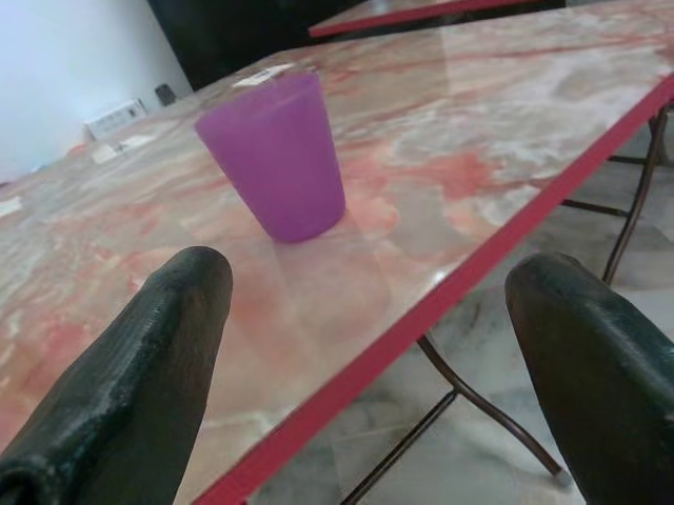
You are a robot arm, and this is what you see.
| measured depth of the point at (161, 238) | 34 cm. |
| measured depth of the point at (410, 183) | 27 cm. |
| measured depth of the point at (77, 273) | 34 cm. |
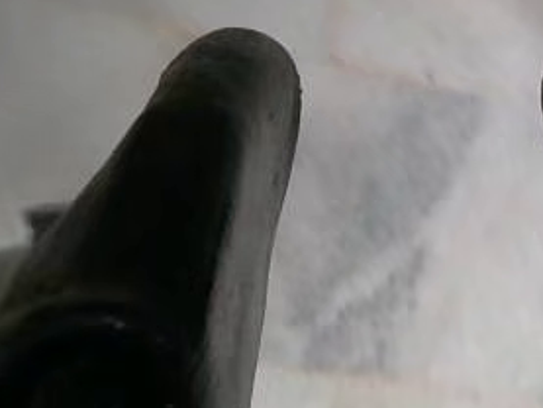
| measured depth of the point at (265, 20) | 63 cm. |
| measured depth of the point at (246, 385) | 9 cm. |
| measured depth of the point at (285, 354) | 67 cm. |
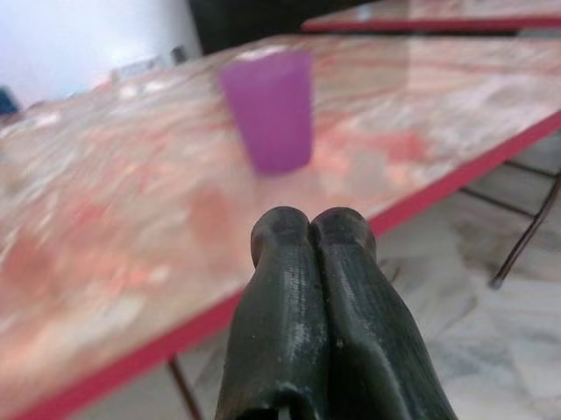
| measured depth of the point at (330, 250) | 8 cm. |
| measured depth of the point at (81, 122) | 59 cm. |
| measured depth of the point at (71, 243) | 26 cm. |
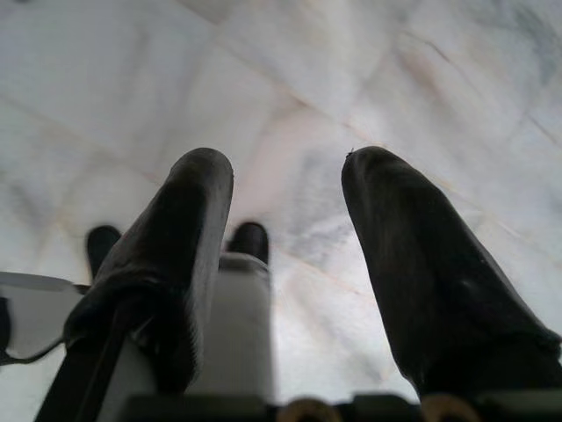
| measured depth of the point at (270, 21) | 62 cm. |
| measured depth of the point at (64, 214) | 62 cm. |
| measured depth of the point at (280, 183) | 63 cm. |
